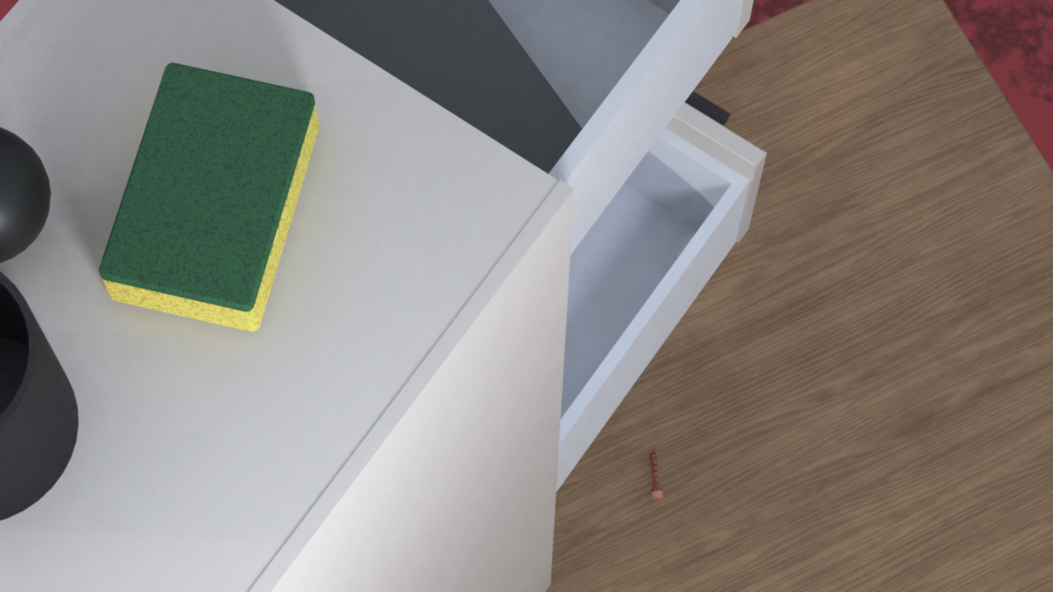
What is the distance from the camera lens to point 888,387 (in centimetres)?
160.9

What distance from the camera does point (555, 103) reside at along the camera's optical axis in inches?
41.66

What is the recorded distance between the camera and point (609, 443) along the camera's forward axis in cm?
159.3

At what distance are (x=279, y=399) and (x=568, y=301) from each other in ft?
1.912

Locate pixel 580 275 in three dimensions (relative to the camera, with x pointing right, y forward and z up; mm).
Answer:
(35, 1488, 14)

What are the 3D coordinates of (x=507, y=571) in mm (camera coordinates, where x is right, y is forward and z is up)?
(-11, 1361, -163)

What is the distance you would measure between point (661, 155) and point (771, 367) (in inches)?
9.39

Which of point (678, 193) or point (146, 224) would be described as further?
point (678, 193)

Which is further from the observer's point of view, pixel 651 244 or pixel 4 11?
pixel 4 11

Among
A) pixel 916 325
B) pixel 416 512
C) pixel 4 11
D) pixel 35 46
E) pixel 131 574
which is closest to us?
pixel 131 574

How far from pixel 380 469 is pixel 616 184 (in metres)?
0.217

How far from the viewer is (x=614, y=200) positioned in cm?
150.8

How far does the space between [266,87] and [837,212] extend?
797 mm

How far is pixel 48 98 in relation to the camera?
962 mm

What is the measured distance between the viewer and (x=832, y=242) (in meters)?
1.648

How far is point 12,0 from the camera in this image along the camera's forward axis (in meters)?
2.595

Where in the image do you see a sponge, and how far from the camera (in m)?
[211,196], 0.914 m

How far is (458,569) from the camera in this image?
1.215m
